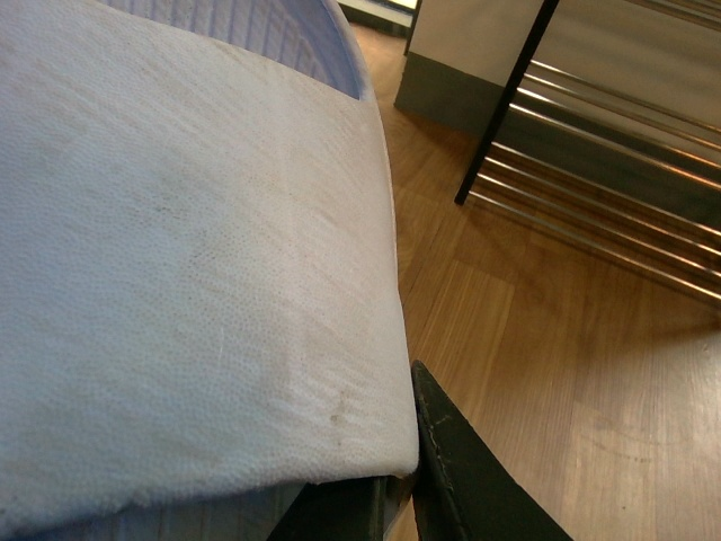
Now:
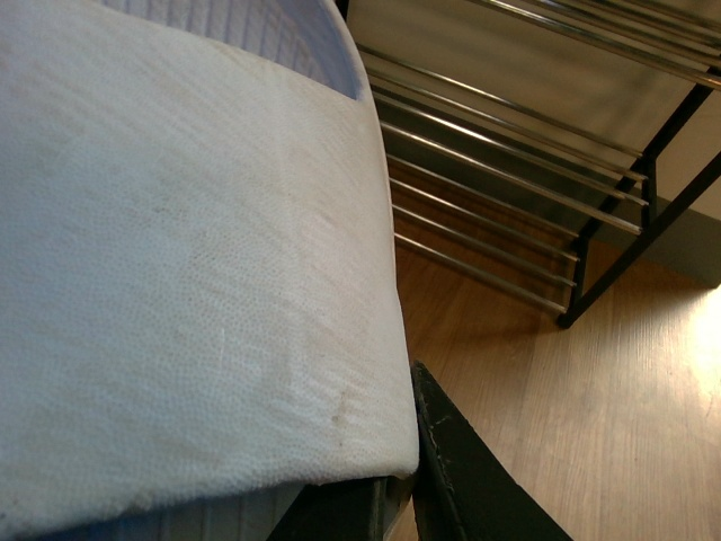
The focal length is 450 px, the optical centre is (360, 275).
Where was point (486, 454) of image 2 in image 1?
on the gripper
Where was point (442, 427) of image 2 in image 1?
on the gripper
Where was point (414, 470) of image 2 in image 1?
on the gripper
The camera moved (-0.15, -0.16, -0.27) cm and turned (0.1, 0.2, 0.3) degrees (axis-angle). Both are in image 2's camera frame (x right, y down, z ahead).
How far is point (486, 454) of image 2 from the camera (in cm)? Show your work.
Same point in image 1: it moves with the camera, so can't triangulate
Depth ~ 7.0 cm
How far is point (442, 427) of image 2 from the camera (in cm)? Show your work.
Same point in image 1: it moves with the camera, so can't triangulate
Depth ~ 7.2 cm
